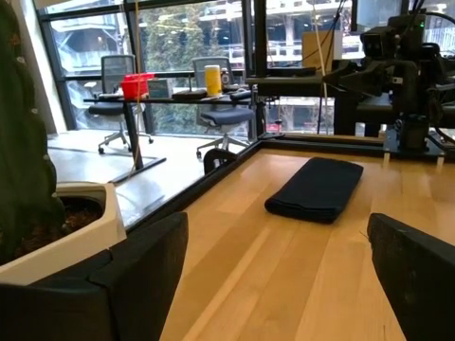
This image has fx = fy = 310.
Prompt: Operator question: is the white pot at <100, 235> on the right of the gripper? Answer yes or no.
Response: no

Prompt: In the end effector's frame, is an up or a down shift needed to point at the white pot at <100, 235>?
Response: down

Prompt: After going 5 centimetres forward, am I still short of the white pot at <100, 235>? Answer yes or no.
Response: yes

